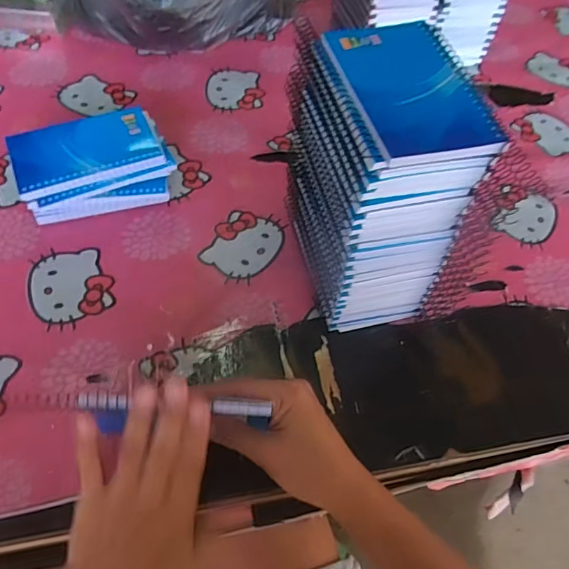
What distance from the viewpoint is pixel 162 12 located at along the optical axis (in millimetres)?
579

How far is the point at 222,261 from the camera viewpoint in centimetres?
49.7

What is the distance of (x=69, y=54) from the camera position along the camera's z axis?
661 mm

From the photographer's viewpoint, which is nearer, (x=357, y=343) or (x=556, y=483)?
(x=357, y=343)

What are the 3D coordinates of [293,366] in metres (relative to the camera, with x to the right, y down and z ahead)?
(0.008, 0.073, 0.440)

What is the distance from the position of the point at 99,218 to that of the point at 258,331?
0.210m

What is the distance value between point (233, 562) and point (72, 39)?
67.9 centimetres

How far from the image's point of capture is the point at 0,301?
45.6cm

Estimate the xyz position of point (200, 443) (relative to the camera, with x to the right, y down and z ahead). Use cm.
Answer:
(-5.6, 10.6, 32.8)

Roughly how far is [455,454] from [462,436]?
16 mm

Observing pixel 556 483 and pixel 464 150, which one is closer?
pixel 464 150

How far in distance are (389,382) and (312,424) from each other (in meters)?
0.119

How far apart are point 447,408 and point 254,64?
0.510m

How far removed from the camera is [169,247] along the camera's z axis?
1.646 feet

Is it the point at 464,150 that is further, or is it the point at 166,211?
the point at 166,211

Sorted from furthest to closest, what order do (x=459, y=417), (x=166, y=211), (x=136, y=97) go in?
(x=136, y=97) > (x=166, y=211) > (x=459, y=417)

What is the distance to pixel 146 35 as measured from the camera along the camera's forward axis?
0.623 metres

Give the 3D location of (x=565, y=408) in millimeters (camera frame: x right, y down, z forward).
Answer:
(252, 112, 443)

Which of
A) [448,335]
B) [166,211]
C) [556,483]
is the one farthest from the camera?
[556,483]

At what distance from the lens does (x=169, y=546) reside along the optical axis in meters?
0.328

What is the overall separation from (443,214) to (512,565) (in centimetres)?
117.0

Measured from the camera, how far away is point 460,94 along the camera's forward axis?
0.322 meters

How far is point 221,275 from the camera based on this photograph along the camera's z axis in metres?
0.488
